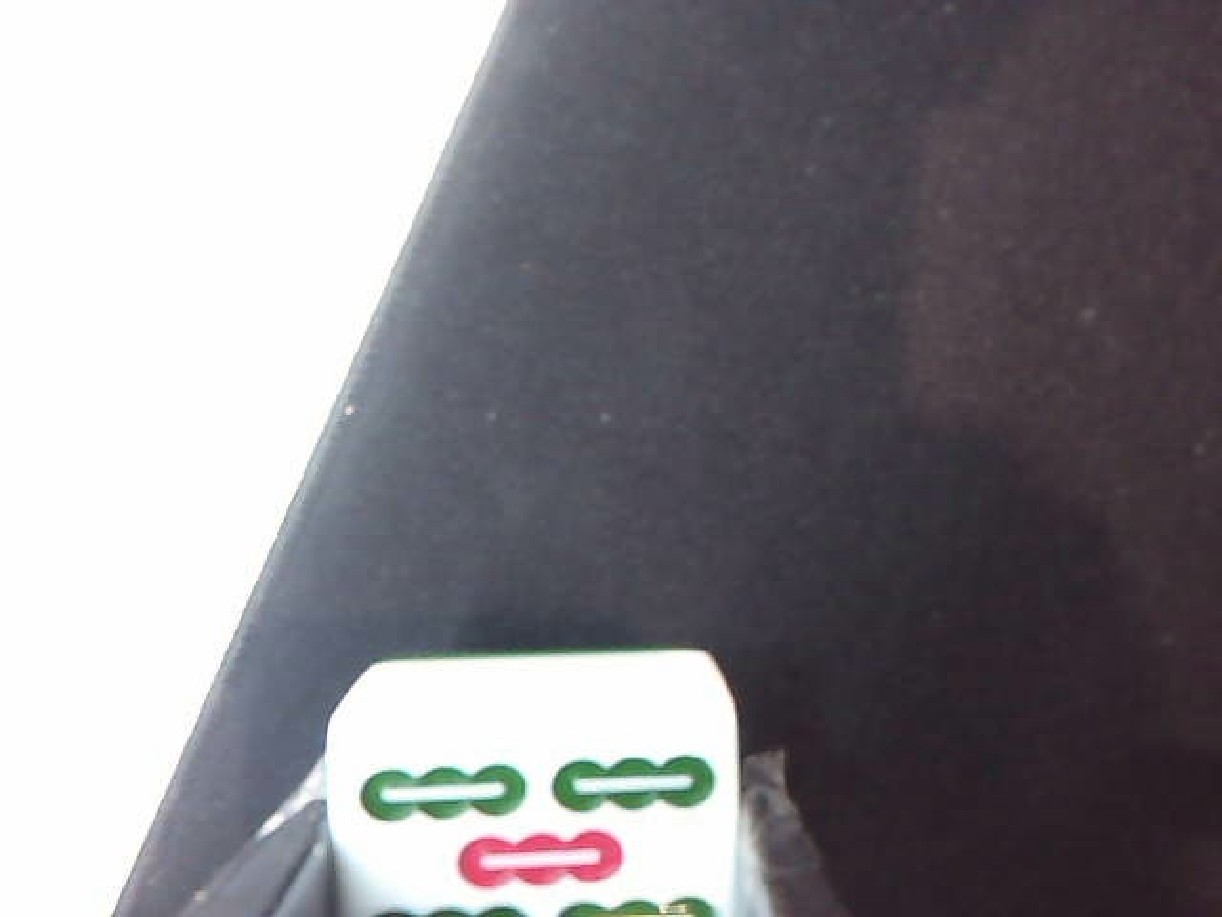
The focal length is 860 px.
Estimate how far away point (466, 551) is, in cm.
11.6
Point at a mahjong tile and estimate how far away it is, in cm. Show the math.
Location: (531, 795)
Edges: (323, 783), (739, 783)
Size in pixels = 739 - 323 = 416 px
Real size ≈ 4.3 cm
Distance = focal length × real size / size in pixels = 860 × 4.3 / 416 = 8.9 cm
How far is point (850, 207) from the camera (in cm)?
10.1
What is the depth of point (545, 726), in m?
0.089
